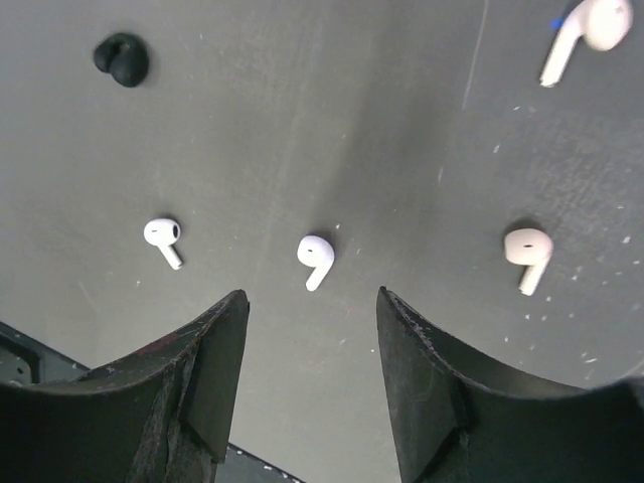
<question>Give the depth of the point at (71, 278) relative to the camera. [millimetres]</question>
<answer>Seen from the camera, the point at (71, 278) lies at a depth of 272 mm.</answer>
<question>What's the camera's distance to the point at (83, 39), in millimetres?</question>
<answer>The camera is separated from the point at (83, 39) by 199 mm.</answer>
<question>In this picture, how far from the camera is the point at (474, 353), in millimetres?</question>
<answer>Measured from the camera, the point at (474, 353) is 88 mm away.</answer>
